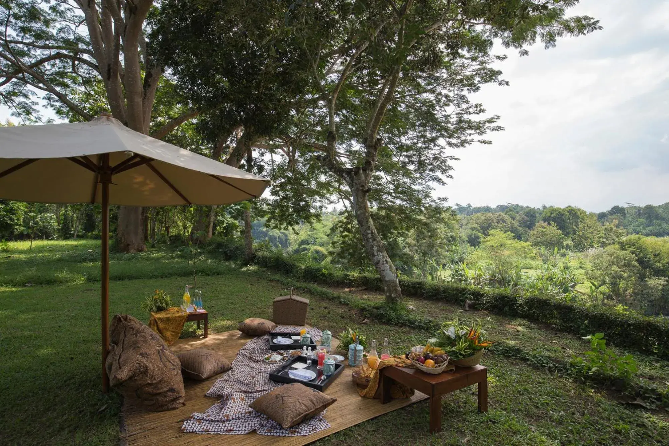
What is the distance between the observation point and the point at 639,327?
5.08 m

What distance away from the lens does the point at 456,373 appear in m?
3.02

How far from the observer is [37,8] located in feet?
36.4

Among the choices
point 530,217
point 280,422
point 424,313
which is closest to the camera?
point 280,422

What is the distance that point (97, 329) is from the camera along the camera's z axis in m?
5.40

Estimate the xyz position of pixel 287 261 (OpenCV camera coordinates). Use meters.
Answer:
(-1.53, 1.23, 11.58)

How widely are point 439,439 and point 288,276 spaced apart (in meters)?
8.57

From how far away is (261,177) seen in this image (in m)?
3.51

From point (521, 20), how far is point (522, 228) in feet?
185

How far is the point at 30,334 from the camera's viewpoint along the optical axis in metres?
5.06

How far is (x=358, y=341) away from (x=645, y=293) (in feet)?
85.1

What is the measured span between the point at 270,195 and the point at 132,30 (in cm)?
644

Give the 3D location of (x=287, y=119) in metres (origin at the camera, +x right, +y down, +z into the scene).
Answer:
(-1.09, -2.42, 8.38)

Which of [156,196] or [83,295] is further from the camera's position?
[83,295]

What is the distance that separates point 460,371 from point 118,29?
457 inches

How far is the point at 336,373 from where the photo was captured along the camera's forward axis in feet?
12.1

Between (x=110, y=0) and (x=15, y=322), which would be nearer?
(x=15, y=322)

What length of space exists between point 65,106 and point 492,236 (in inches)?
1403

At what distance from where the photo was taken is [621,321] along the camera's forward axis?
5.29 metres

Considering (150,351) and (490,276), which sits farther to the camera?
(490,276)

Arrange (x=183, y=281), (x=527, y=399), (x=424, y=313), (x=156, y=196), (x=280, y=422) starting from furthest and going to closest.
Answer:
1. (x=183, y=281)
2. (x=424, y=313)
3. (x=156, y=196)
4. (x=527, y=399)
5. (x=280, y=422)

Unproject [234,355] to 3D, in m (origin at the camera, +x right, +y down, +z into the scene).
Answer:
(-1.21, 1.61, 4.34)

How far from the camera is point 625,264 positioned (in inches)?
902
